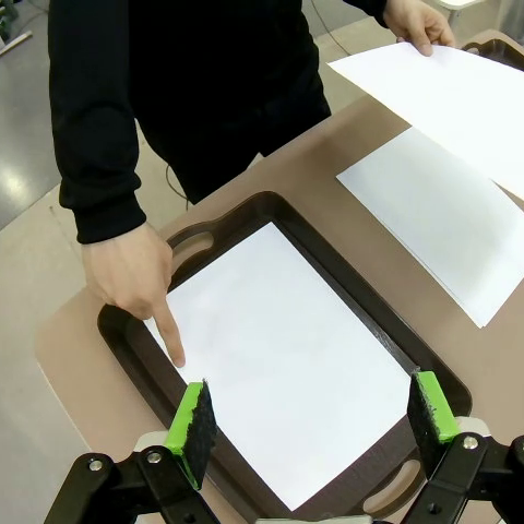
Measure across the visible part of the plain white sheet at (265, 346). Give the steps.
Actual size: about 29.7 cm
Edges: (201, 272), (359, 455)
Size in pixels = sqrt((359 - 201)^2 + (455 - 272)^2) = 242 px
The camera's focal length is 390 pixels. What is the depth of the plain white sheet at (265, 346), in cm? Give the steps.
Depth = focal length * actual size / size in pixels = 390 * 29.7 / 242 = 47.9 cm
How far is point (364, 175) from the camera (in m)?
0.564
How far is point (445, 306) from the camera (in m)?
0.500
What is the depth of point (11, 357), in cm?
125.4
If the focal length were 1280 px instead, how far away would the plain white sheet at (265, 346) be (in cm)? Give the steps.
Depth = focal length * actual size / size in pixels = 1280 * 29.7 / 242 = 157.1 cm
